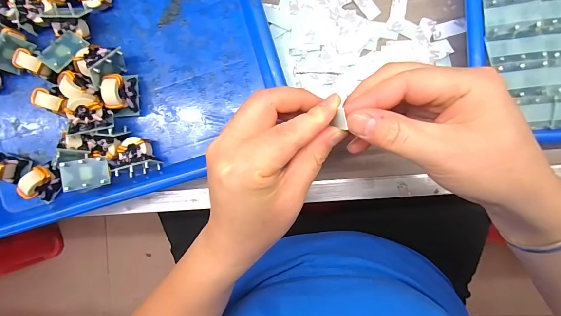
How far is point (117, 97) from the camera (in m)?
0.269
